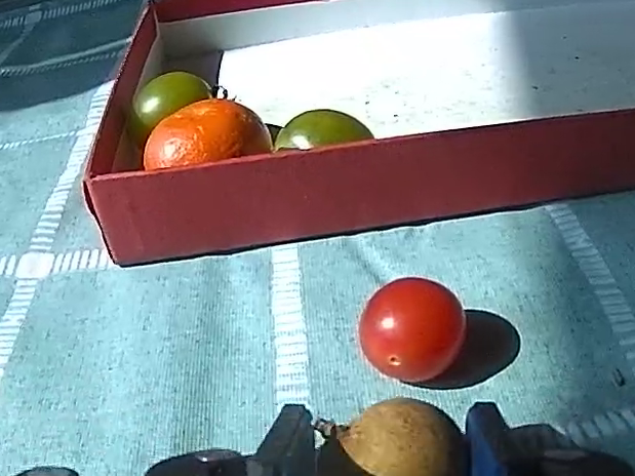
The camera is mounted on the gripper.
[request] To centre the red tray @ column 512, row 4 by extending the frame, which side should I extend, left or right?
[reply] Right.
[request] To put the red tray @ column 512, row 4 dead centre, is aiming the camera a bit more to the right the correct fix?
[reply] Yes.
